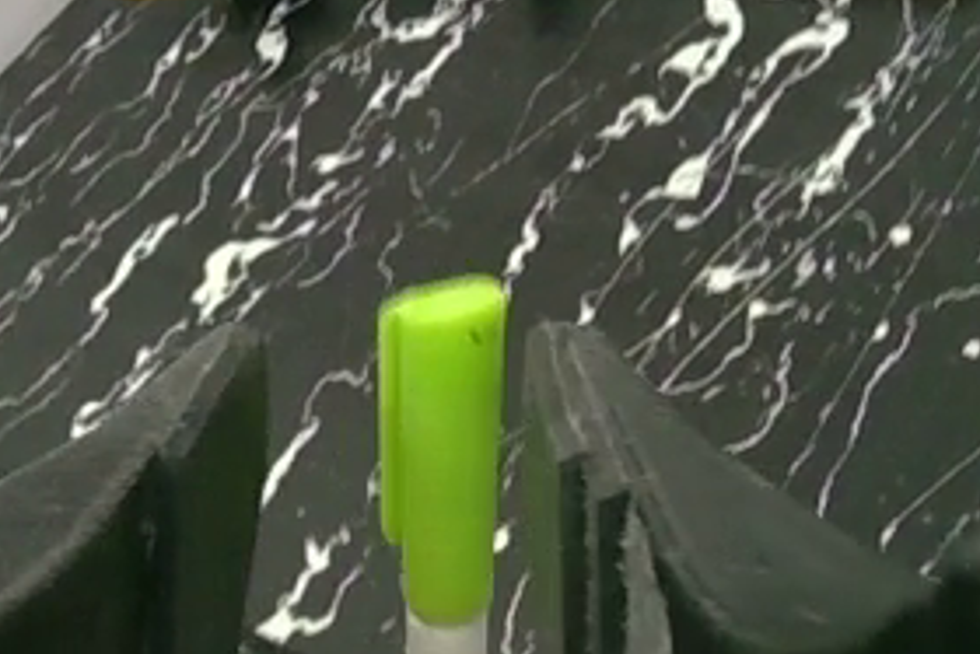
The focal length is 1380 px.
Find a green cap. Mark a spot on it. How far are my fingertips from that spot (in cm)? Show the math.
Where the fingertips would meet: pixel (392, 350), depth ≈ 14.9 cm
Green cap: pixel (439, 330), depth ≈ 15.4 cm
Forward = object depth − fingertip depth = 15.4 − 14.9 = 0.5 cm
Right of the fingertips ≈ 0.5 cm
Down from the fingertips ≈ -0.2 cm
Straight-line distance = √(forward² + right² + down²) = √(0.5² + 0.5² + (-0.2)²) = 0.7 cm
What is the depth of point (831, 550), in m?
0.083
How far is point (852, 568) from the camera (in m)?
0.079
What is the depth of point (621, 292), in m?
0.453
